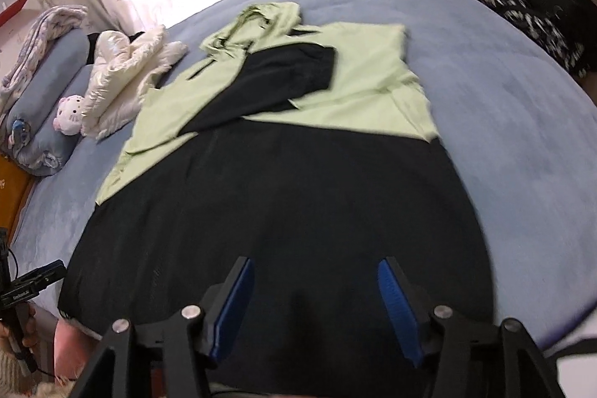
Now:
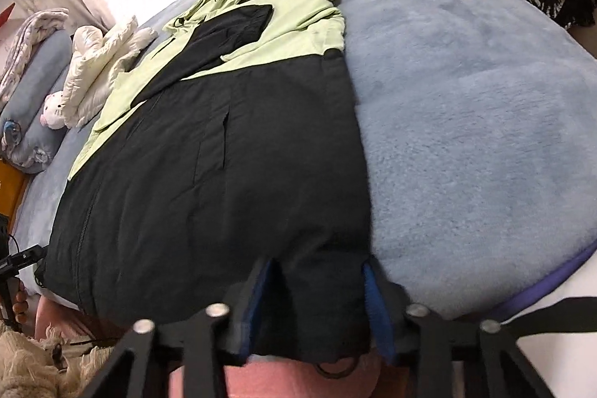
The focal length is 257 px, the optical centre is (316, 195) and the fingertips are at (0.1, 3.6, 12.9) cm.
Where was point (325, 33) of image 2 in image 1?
[416, 108]
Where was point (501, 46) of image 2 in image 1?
[552, 142]
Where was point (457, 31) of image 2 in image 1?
[521, 122]
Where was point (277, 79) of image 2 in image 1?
[383, 157]
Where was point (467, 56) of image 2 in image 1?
[532, 153]
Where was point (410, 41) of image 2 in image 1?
[488, 130]
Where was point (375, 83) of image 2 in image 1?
[473, 179]
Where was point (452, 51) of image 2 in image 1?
[521, 147]
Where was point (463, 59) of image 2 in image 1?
[530, 158]
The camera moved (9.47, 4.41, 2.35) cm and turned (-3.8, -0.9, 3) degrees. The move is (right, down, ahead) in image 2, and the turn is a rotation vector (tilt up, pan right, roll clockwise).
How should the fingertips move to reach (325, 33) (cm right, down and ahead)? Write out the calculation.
In image 1: (416, 108)
Lens distortion: too large to triangulate
Depth by eye ≈ 21.9 cm
Right of the camera ≈ 0.9 cm
Down from the camera ≈ -16.2 cm
From the fingertips = (right, down, depth) − fingertips = (0.9, -16.2, 21.9) − (0.1, 3.6, 12.9) = (0.8, -19.8, 9.0) cm
If I closed now, would that point be between the fingertips? no
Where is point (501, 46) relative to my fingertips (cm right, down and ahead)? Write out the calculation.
In image 1: (552, 142)
Lens distortion: too large to triangulate
Depth by eye ≈ 15.1 cm
Right of the camera ≈ 16.0 cm
Down from the camera ≈ -12.9 cm
From the fingertips = (right, down, depth) − fingertips = (16.0, -12.9, 15.1) − (0.1, 3.6, 12.9) = (15.9, -16.5, 2.2) cm
If I closed now, would that point be between the fingertips? no
